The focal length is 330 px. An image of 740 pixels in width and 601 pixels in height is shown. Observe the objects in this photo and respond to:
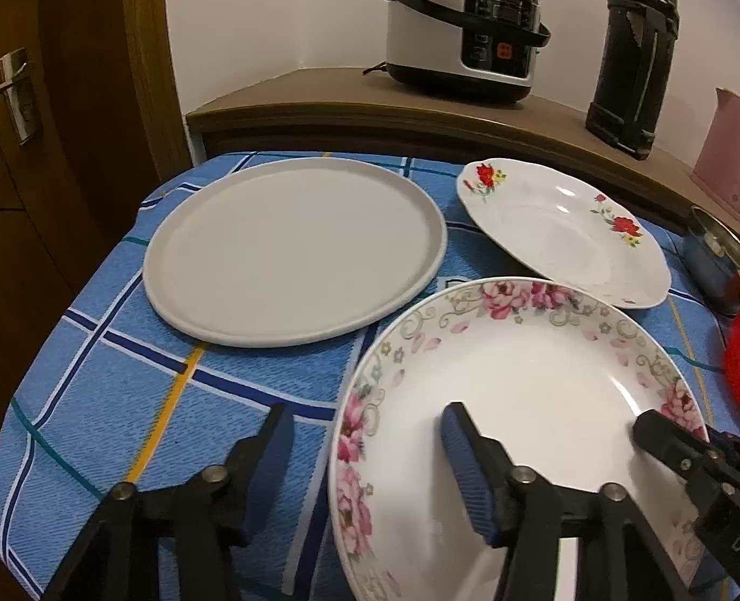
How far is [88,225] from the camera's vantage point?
385 millimetres

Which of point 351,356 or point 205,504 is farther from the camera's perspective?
point 351,356

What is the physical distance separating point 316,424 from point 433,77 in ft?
1.30

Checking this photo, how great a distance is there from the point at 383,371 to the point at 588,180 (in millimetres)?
353

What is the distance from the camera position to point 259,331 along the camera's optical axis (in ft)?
0.50

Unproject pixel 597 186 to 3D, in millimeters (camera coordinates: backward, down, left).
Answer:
(-305, -139, -267)

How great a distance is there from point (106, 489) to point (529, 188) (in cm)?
35.0

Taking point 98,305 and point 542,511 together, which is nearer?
point 542,511

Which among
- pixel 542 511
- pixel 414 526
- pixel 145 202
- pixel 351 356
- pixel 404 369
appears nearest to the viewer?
pixel 542 511

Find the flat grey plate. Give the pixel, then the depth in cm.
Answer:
(293, 244), 20.4 cm

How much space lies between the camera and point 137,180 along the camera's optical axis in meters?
0.33

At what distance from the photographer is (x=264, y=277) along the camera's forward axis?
182 mm

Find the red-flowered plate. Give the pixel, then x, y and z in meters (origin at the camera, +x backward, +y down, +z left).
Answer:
(561, 228), at (-0.233, -0.061, -0.155)

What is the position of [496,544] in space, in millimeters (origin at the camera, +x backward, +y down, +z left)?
(-57, 56, -30)

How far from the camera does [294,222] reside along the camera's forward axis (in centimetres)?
22.2

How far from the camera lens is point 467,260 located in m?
0.20

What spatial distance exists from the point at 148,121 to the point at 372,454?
40.0 centimetres

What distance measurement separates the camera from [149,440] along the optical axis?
111 mm

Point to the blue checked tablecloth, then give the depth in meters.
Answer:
(148, 363), 0.139 meters

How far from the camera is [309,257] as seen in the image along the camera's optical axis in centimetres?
19.5
